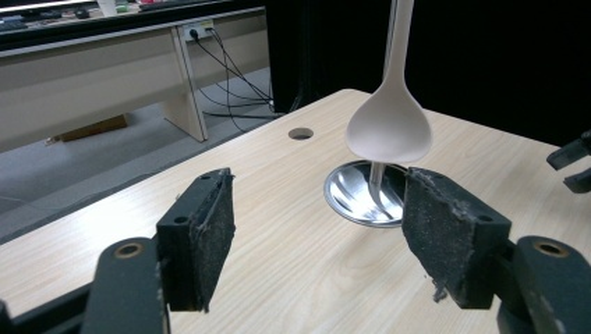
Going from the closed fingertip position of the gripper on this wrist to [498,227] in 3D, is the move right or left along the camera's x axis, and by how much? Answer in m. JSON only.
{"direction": "right", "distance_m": 0.035}

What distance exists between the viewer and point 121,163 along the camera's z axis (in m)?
1.657

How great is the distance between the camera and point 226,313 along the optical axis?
11.66 inches

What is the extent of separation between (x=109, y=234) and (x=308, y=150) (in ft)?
1.056

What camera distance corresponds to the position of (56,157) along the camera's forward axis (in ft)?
5.707

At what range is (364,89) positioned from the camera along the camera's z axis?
56.20 inches

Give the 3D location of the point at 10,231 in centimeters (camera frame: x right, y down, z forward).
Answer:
(-121.3, 27.5, 127.8)

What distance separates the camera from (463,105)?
1.069m

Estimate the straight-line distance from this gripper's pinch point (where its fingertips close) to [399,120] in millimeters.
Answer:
226

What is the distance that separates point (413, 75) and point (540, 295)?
1223 millimetres

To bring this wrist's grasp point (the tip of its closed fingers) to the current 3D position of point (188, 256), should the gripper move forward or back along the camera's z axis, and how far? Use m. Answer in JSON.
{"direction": "back", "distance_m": 0.046}

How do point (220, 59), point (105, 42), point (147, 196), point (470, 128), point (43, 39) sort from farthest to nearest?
point (220, 59)
point (105, 42)
point (43, 39)
point (470, 128)
point (147, 196)

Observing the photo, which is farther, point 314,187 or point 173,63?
point 173,63

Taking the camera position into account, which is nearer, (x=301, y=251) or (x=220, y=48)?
(x=301, y=251)

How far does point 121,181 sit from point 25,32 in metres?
0.743

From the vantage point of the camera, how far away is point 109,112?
1.390m

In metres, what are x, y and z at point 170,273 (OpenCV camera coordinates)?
(-0.028, 0.024, 0.068)

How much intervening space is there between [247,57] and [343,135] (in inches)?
54.01

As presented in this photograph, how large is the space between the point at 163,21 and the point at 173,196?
3.397 feet

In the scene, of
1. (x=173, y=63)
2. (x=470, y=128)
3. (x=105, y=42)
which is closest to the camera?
(x=470, y=128)

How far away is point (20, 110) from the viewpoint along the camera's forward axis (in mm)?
1164

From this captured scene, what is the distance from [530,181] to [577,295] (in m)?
0.486

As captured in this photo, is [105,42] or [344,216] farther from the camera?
[105,42]

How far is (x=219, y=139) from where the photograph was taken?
1792 mm

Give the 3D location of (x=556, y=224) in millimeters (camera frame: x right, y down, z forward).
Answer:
(321, 71, 369)

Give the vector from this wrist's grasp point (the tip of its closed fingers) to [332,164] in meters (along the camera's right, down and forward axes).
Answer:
(0.050, -0.011, 0.381)

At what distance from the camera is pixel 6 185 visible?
5.074 feet
